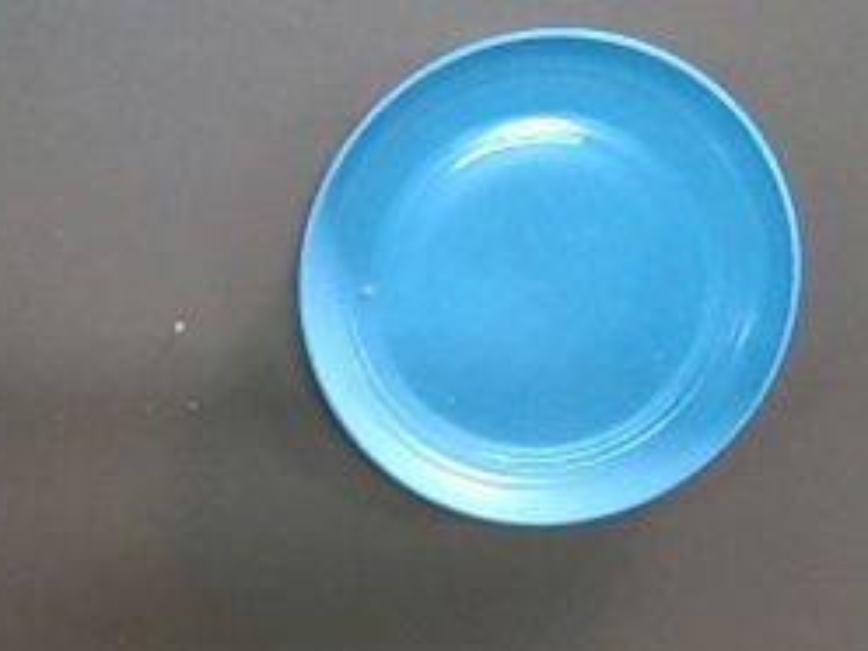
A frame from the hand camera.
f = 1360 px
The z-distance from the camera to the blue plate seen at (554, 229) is 55.4 cm.
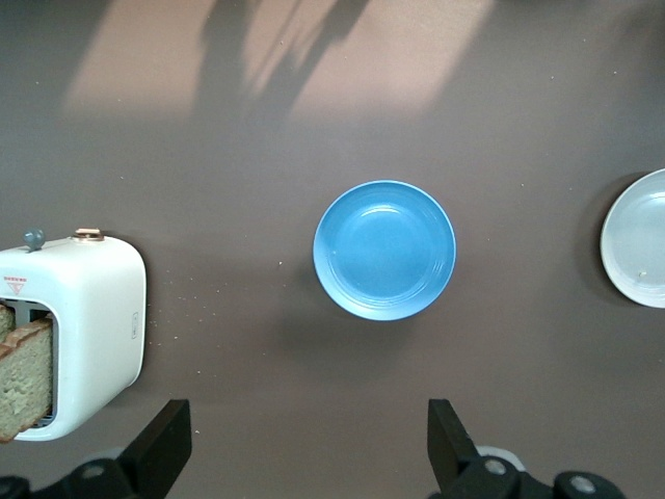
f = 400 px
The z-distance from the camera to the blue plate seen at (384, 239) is 57.9 cm.
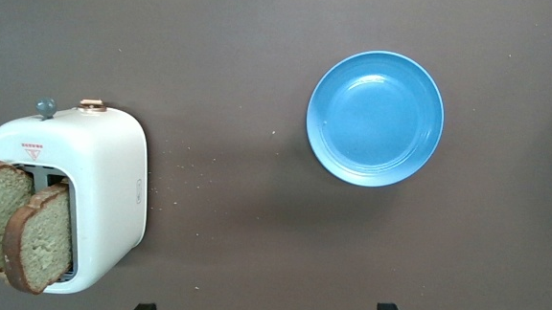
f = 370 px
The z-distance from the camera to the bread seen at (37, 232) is 39.6 cm.
